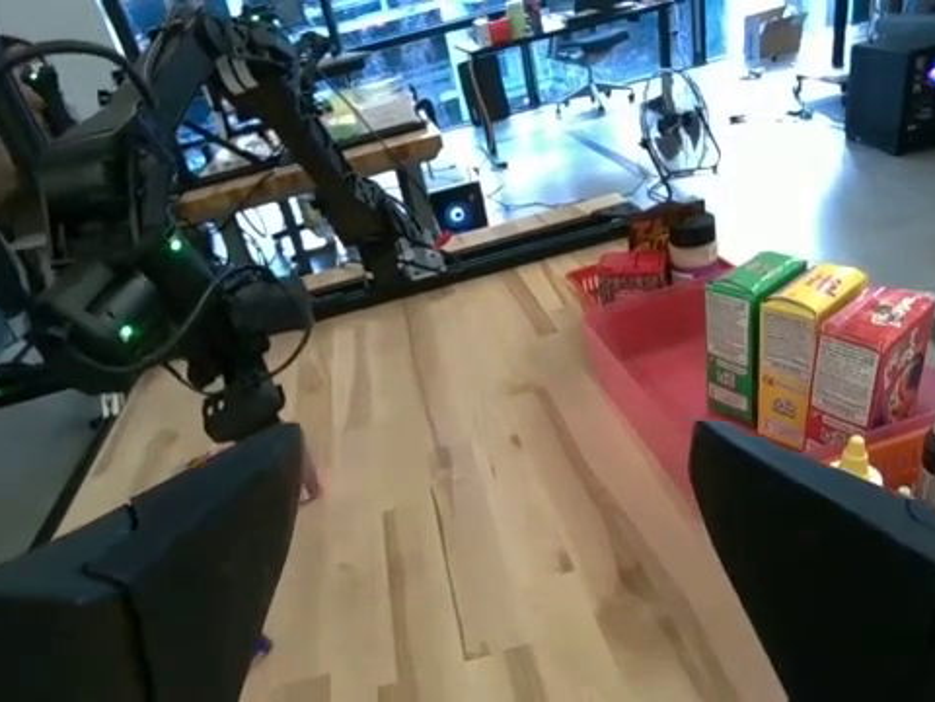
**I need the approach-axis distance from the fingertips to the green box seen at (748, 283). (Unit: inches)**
It's 14.3 inches.

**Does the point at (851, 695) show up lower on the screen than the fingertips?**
Yes.

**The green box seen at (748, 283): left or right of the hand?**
Pretty sure it's right.

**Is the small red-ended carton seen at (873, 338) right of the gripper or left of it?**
Right, as far as I can tell.

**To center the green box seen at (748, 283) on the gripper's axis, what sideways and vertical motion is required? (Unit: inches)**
It's 8.3 inches right and 2.6 inches down.

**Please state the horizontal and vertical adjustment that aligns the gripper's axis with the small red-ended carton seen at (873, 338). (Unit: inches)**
Shift 9.8 inches right and 3.0 inches down.

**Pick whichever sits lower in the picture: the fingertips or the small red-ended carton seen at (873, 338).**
The fingertips are lower in the picture.

